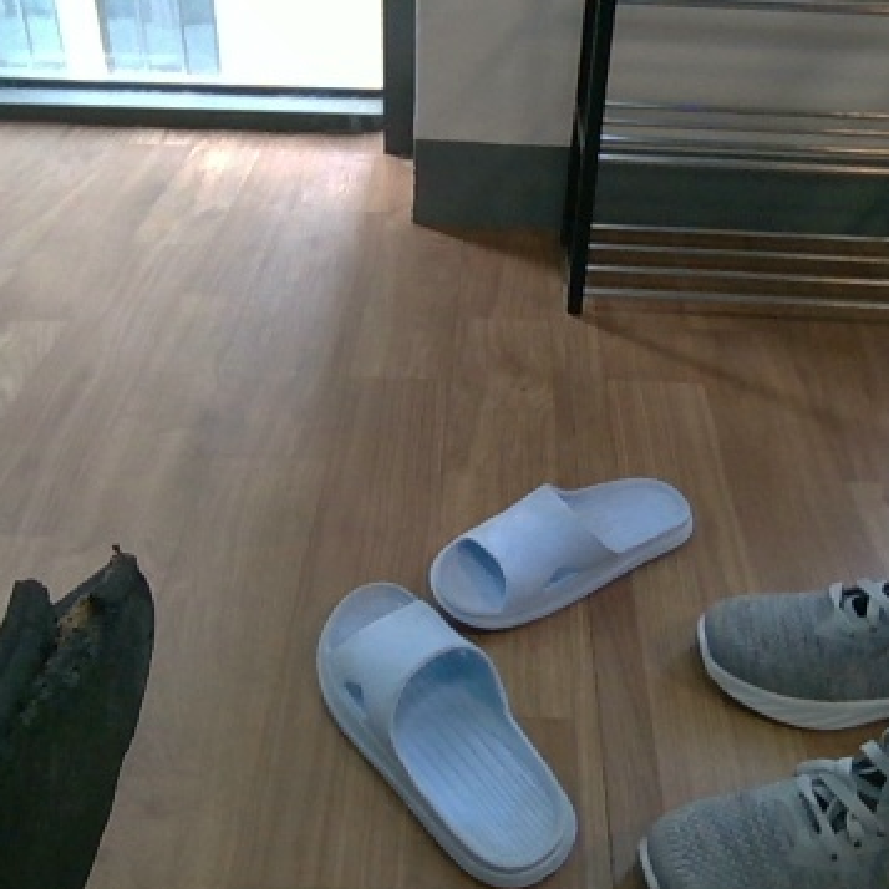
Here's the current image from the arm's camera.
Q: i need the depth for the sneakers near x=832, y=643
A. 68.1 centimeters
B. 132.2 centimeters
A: A
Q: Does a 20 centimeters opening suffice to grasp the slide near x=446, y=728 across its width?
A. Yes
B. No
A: A
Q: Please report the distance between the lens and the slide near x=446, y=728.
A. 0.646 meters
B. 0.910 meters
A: A
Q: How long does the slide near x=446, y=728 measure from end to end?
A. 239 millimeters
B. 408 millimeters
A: A
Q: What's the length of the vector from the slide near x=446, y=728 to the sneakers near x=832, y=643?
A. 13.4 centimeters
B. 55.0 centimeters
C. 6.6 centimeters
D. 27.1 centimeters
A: D
